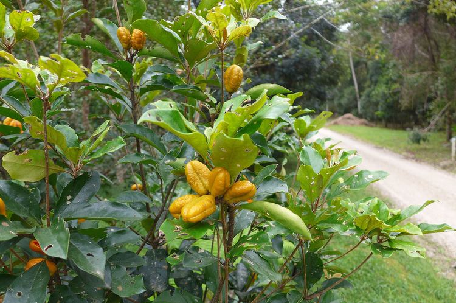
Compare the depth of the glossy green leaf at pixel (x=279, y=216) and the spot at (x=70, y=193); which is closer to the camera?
glossy green leaf at pixel (x=279, y=216)
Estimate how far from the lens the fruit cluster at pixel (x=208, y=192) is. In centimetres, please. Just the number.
45.4
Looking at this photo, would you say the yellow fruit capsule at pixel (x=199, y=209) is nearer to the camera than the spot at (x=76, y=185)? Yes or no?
Yes.
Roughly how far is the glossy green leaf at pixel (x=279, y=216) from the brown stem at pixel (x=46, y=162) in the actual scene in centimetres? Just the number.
26.3
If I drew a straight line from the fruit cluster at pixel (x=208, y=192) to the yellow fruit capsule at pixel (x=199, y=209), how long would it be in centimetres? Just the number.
2.9
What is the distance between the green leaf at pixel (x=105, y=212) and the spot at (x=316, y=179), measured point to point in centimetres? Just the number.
26.3
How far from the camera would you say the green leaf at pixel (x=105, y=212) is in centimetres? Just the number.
50.0
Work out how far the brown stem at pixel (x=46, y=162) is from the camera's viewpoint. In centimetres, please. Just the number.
46.7
